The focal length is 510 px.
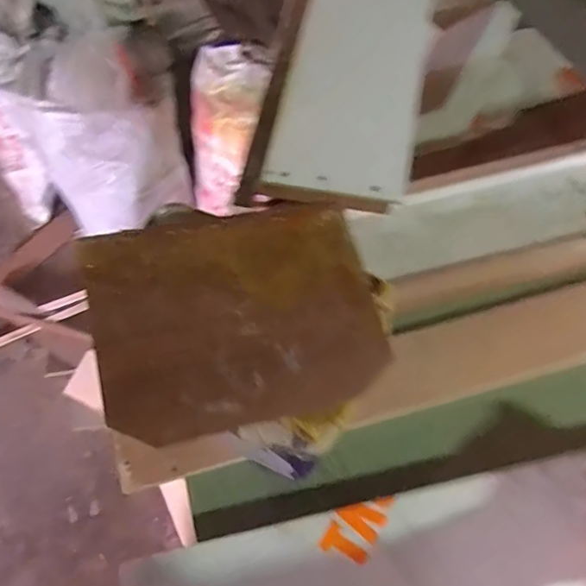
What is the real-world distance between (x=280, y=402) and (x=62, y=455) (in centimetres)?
127.7

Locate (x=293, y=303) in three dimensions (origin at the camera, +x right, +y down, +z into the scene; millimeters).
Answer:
(0, 6, 289)

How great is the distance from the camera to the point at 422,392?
1.764ft

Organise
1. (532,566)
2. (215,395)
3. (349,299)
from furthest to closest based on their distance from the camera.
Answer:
(532,566) > (349,299) > (215,395)

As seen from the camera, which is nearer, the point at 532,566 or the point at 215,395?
the point at 215,395

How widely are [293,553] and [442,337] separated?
0.272 m

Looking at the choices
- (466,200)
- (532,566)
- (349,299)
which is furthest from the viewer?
(466,200)

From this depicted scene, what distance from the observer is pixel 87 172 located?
3.760ft

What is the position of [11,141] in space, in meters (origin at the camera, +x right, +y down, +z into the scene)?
(-0.825, -0.445, 1.458)

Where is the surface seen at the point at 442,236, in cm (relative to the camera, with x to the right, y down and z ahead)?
(18.3, -7.0, 63.7)

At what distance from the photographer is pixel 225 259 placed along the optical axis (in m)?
0.289

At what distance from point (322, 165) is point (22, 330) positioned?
1312mm

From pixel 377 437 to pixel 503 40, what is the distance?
75.2cm

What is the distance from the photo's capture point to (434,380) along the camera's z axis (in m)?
0.544

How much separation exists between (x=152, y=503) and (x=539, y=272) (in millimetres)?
1069

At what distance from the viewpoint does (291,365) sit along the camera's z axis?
0.891ft

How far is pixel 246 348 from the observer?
275 millimetres

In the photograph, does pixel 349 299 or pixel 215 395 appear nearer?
pixel 215 395

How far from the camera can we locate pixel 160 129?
47.96 inches

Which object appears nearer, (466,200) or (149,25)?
(466,200)

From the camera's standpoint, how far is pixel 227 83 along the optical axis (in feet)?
3.958

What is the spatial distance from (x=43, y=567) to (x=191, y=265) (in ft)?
4.045

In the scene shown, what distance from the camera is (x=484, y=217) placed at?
64.6cm
